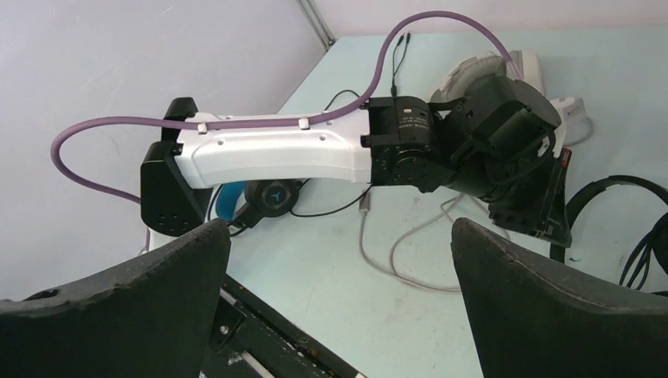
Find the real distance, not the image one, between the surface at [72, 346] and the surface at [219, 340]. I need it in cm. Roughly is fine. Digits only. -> 62
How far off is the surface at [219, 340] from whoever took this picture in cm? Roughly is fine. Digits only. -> 63
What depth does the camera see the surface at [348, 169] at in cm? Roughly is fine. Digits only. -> 34
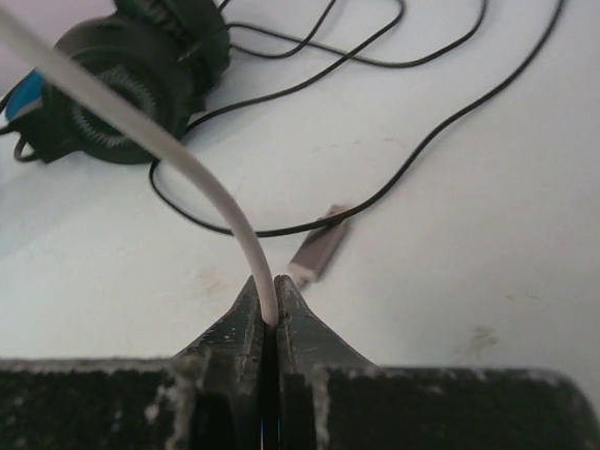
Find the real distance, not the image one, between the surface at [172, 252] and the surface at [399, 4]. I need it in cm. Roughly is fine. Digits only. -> 27
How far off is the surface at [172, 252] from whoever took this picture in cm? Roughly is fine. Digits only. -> 28
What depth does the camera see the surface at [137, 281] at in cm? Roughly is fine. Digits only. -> 27
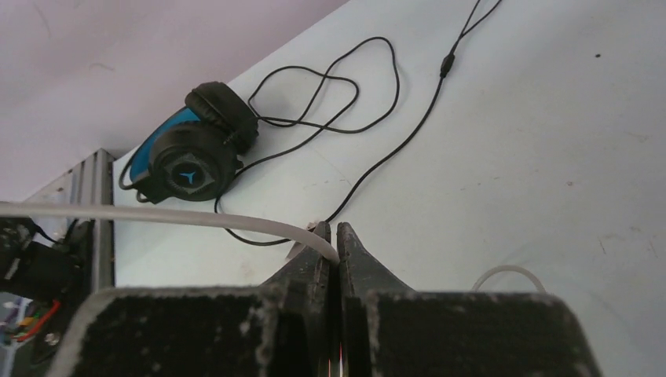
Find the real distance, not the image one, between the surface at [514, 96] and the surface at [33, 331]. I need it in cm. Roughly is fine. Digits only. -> 63
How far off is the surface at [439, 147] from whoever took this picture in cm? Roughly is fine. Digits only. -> 36
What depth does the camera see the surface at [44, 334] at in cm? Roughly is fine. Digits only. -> 40
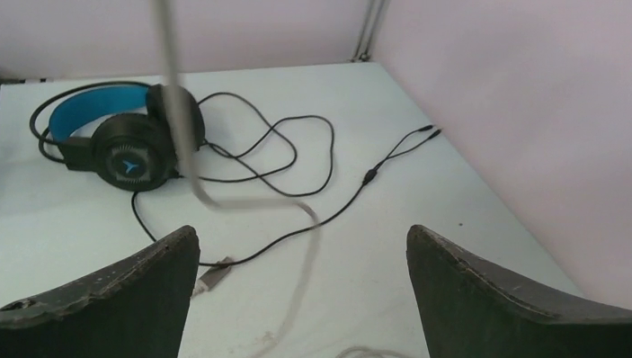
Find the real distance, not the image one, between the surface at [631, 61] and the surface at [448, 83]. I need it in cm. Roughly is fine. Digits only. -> 28
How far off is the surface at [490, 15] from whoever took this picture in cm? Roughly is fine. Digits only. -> 61
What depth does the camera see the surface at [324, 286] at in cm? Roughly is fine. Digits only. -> 46
